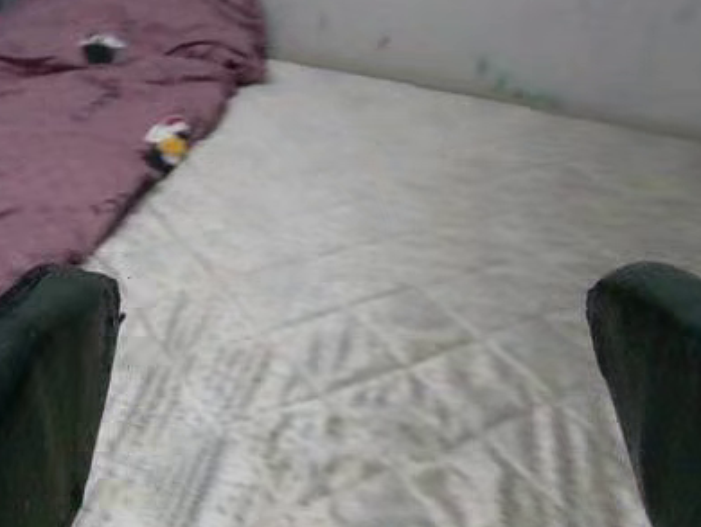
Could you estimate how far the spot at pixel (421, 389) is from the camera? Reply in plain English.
That's 655 millimetres.
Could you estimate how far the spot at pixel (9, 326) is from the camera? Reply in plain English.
That's 72 millimetres.
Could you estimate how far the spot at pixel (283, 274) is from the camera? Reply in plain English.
That's 770 millimetres.
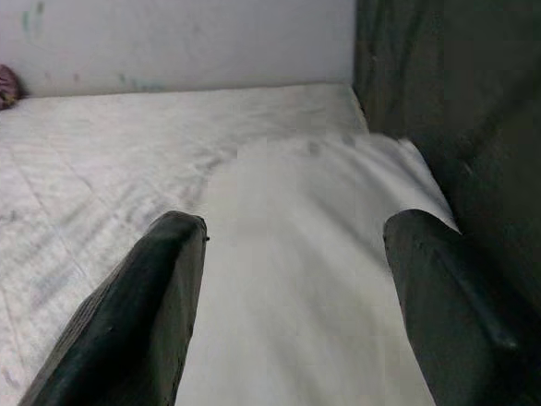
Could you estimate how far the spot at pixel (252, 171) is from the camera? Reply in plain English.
That's 397 millimetres.
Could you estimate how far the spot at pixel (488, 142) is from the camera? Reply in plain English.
That's 298 millimetres.
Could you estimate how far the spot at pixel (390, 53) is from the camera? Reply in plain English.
That's 638 millimetres.
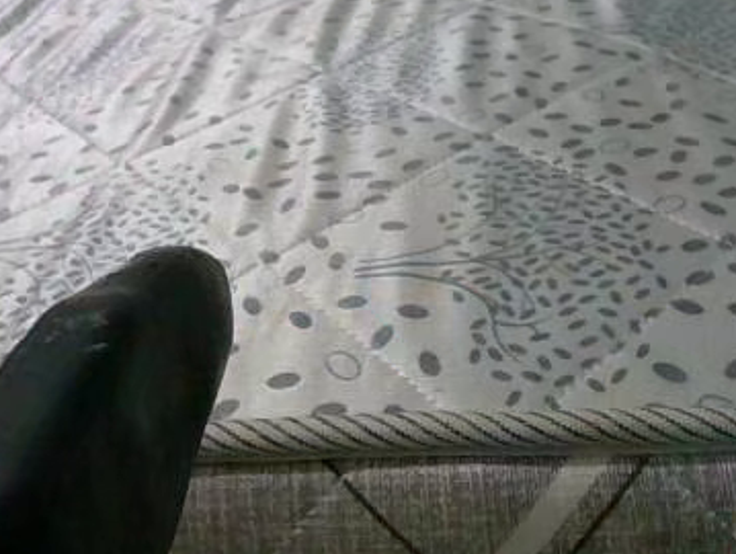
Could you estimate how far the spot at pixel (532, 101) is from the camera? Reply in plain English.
That's 320 millimetres.
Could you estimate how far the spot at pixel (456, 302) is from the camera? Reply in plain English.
That's 234 millimetres.
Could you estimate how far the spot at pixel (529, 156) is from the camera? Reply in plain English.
That's 289 millimetres.
